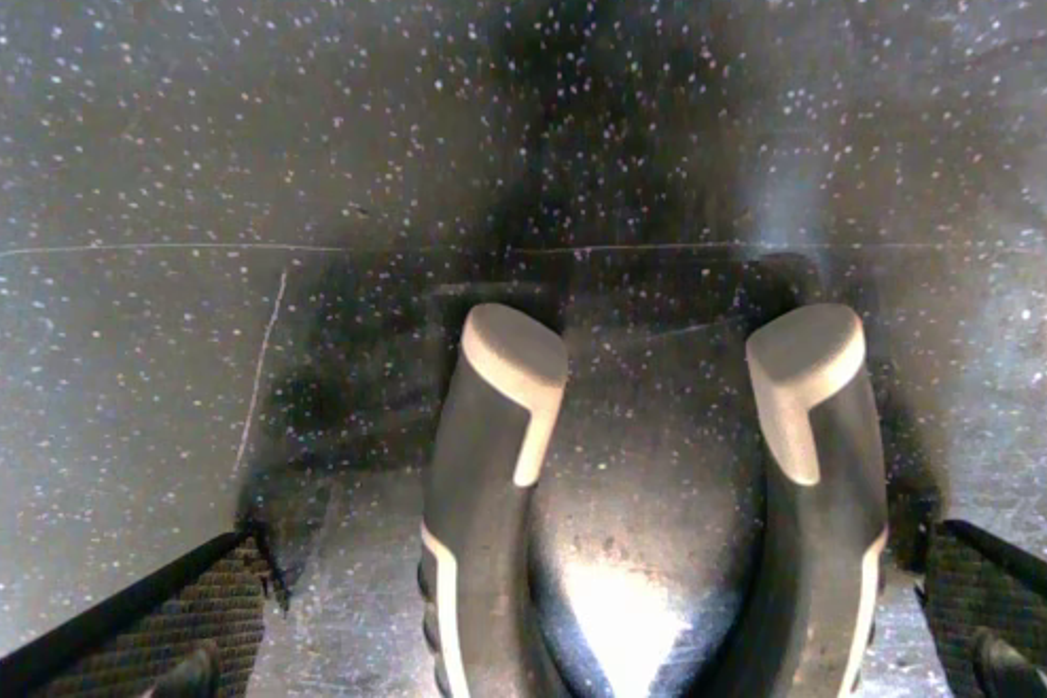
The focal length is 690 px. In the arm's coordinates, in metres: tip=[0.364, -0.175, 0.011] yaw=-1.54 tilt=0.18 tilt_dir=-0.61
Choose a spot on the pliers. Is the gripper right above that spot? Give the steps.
Pliers: at (791, 654)
Where the gripper would land: (578, 572)
Error right in the picture ≈ 0.026 m
Error up in the picture ≈ -0.004 m
Picture right, in the arm's axes = (cos(yaw), sin(yaw)) = (cos(-1.54), sin(-1.54)) = (0.031, -1.000)
Picture up, in the arm's axes = (-sin(yaw), cos(yaw)) = (1.000, 0.031)
Move = error right · picture right + error up · picture up = 0.026 · (0.031, -1.000) + (-0.004) · (1.000, 0.031) = (-0.003, -0.026) m
Target = tip + move = (0.364, -0.175) + (-0.003, -0.026) = (0.361, -0.201) m
Distance to move = √((-0.003)² + (-0.026)²) = 0.026 m
Lined up (within 0.02 m)? 0.026 ≥ 0.02, so no
